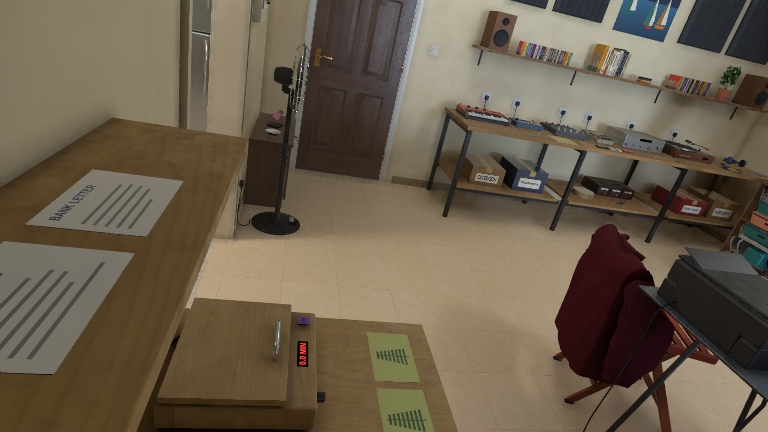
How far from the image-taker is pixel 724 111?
4453mm

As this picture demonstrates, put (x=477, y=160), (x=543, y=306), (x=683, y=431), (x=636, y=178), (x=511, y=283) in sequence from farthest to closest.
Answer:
1. (x=636, y=178)
2. (x=477, y=160)
3. (x=511, y=283)
4. (x=543, y=306)
5. (x=683, y=431)

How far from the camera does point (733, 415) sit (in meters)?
2.229

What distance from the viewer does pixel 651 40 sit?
4.011m

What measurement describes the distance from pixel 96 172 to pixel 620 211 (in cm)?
428.7

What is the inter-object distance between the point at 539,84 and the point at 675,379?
104.85 inches

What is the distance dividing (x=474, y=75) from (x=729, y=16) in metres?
2.383

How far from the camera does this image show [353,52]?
144.50 inches

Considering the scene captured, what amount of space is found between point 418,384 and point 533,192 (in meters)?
3.258

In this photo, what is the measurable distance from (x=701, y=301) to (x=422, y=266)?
1.676 m

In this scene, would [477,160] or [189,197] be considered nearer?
[189,197]

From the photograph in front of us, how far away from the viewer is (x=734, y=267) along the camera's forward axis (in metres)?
1.524

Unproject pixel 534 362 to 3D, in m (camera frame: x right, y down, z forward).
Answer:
(0.777, 0.757, 2.278)

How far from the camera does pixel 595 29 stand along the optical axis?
3890 millimetres

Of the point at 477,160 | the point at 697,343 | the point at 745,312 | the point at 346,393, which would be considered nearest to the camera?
the point at 346,393

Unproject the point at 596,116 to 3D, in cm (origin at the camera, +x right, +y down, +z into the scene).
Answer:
(205.5, -96.2, 426.5)

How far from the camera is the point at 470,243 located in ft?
11.155

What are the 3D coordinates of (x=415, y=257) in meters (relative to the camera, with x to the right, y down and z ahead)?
(0.216, 0.284, 3.018)

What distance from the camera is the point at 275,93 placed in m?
3.725

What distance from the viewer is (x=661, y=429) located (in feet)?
6.516

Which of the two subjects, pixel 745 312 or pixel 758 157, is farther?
pixel 758 157

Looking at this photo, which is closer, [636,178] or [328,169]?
[328,169]

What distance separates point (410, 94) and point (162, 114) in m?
3.099
